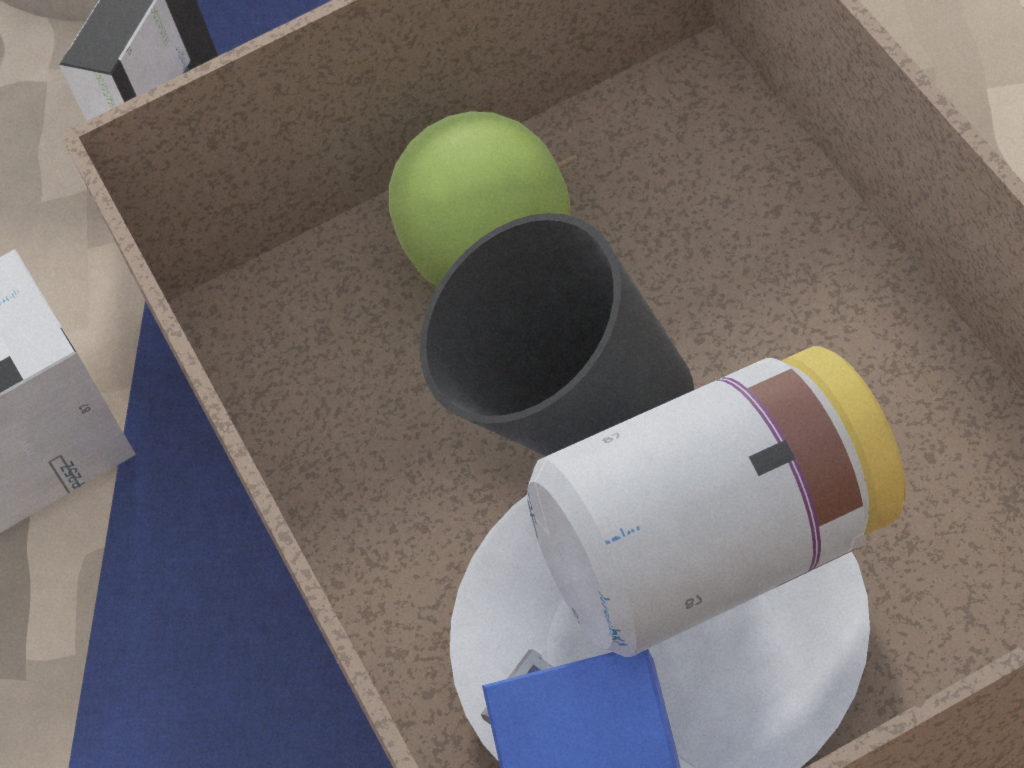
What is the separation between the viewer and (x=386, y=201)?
39.35 inches

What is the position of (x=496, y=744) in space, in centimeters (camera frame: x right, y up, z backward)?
(-0.5, -12.7, -77.1)

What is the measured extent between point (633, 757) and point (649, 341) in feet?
0.512

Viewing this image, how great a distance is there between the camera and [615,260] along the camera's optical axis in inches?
31.52

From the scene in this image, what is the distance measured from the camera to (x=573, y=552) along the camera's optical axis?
74.9cm

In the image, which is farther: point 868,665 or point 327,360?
point 327,360

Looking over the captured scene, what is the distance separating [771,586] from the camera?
764mm

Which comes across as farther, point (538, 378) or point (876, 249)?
point (876, 249)

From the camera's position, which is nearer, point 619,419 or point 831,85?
point 619,419

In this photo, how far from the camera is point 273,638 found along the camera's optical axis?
885mm

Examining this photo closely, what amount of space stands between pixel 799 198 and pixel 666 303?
0.078 m

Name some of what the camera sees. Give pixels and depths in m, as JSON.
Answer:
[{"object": "jar", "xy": [715, 498], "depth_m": 0.737}]

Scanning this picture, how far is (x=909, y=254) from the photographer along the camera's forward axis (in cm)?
93.4

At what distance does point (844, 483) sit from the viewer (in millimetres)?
749

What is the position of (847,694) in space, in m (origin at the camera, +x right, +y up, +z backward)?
(0.123, -0.114, -0.804)

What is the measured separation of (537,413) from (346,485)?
0.152 metres

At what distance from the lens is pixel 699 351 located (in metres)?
0.926

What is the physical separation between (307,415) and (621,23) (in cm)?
23.1
